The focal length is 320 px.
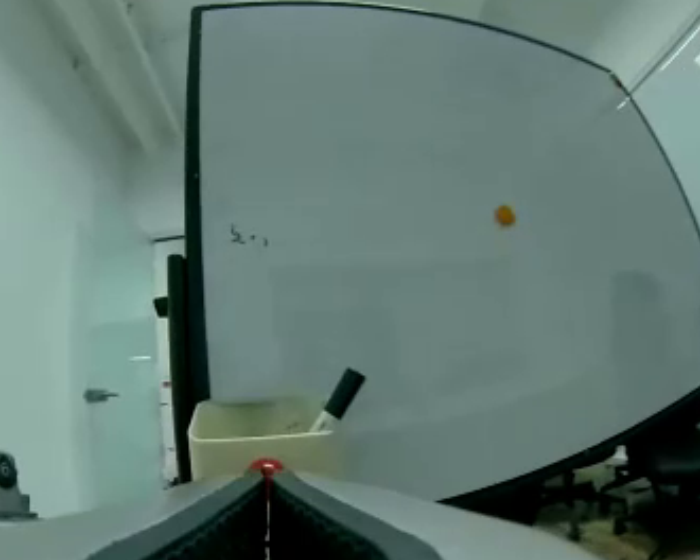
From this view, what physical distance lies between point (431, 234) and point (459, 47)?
0.500 meters

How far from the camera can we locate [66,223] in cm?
155.8

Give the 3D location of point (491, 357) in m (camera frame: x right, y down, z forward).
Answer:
(0.186, 0.097, 0.413)

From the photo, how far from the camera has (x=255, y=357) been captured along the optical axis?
335mm

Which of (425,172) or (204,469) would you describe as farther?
(425,172)

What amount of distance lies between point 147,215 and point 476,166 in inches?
108.26

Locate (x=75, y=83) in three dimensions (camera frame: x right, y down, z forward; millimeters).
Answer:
(-1926, -1559, 1634)

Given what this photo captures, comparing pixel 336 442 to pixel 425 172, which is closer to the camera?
pixel 336 442

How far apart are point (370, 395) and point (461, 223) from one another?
0.893ft

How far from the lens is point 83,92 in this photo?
1.742 meters

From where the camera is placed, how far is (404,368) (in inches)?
14.87

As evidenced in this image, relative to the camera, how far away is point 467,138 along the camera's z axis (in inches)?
20.90

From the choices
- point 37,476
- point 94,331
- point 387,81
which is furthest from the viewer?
point 94,331

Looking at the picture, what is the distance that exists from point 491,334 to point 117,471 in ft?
8.472

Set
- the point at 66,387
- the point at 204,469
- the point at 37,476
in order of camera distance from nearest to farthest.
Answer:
the point at 204,469
the point at 37,476
the point at 66,387

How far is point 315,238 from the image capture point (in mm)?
398

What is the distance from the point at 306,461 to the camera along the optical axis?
0.216 metres

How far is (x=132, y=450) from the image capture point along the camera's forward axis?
191.2 cm

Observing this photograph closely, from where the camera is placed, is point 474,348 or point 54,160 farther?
point 54,160

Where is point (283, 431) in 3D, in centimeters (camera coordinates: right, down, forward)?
(-5.6, 13.7, 26.5)

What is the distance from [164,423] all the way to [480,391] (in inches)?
108.67

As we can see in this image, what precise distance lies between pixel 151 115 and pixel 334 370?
319.9cm

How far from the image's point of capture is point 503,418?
392 millimetres
